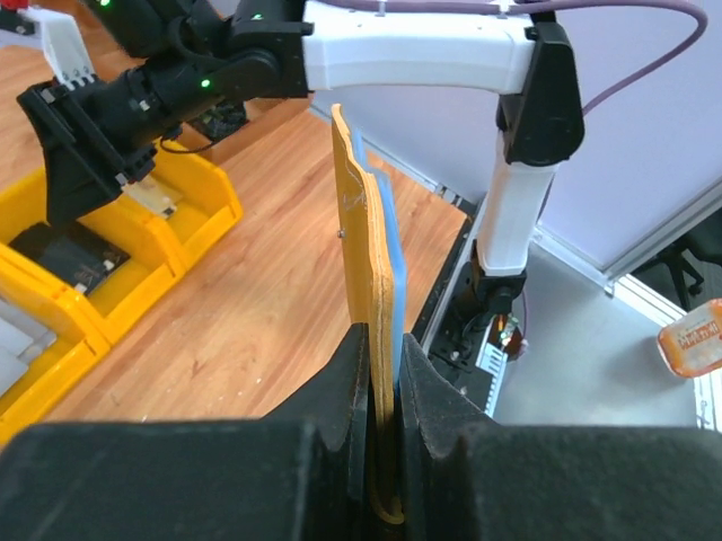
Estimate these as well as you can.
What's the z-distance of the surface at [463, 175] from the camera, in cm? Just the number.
95.2
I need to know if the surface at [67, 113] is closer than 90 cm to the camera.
Yes
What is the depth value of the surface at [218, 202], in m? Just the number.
0.653
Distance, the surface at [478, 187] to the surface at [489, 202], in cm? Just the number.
43.0
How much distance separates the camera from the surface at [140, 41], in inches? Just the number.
14.7
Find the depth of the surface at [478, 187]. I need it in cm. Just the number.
95.5
